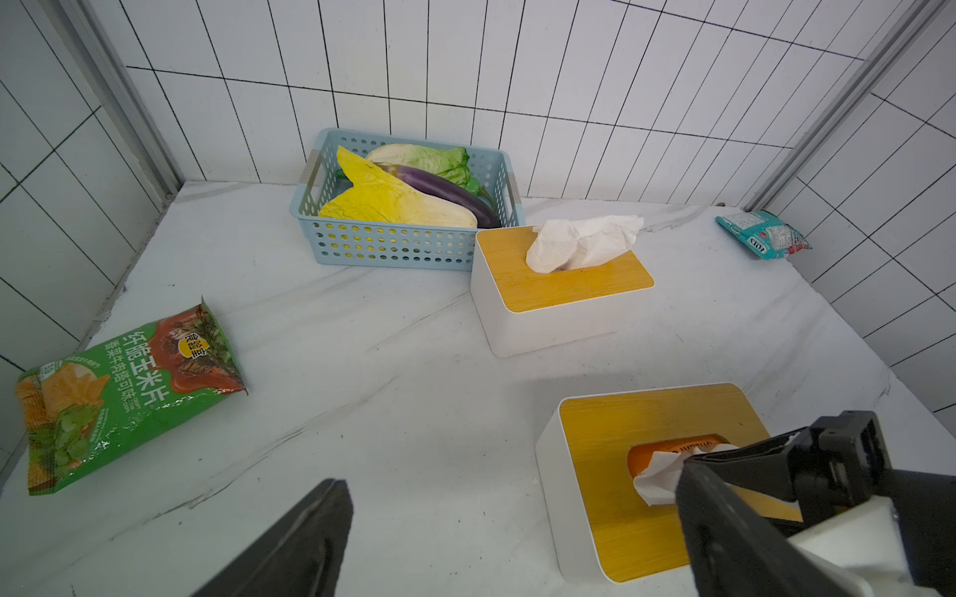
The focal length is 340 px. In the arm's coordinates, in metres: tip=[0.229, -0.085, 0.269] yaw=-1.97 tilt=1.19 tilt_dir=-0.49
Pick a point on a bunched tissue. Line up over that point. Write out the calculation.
Bunched tissue: pixel (584, 243)
Spot straight below the gripper: (430, 569)
Offset right in the picture: about 0.128 m
Offset up in the picture: about 0.266 m
Picture right, in the arm's axes = (cos(yaw), sin(yaw)) = (cos(-1.97), sin(-1.97)) = (-0.389, -0.921)
Picture up, in the arm's axes = (-sin(yaw), cos(yaw)) = (0.921, -0.389)
Move = offset right * picture right + offset up * picture up = 0.128 * (-0.389, -0.921) + 0.266 * (0.921, -0.389) = (0.195, -0.221) m
Target = tip + move = (0.229, -0.085) + (0.195, -0.221) = (0.424, -0.306) m
Distance to move = sqrt(0.195^2 + (-0.221)^2) = 0.295 m
Lined up before moving (within 0.02 m)? 0.295 >= 0.02, so no
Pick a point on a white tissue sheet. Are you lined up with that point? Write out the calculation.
White tissue sheet: pixel (654, 475)
Spot straight below the gripper: (430, 569)
Offset right in the picture: about 0.167 m
Offset up in the picture: about 0.053 m
Picture right, in the arm's axes = (cos(yaw), sin(yaw)) = (cos(-1.97), sin(-1.97)) = (-0.389, -0.921)
Picture up, in the arm's axes = (-sin(yaw), cos(yaw)) = (0.921, -0.389)
Move = offset right * picture right + offset up * picture up = 0.167 * (-0.389, -0.921) + 0.053 * (0.921, -0.389) = (-0.016, -0.174) m
Target = tip + move = (0.229, -0.085) + (-0.016, -0.174) = (0.213, -0.259) m
Distance to move = sqrt((-0.016)^2 + (-0.174)^2) = 0.175 m
Lined up (within 0.02 m)? 0.175 >= 0.02, so no
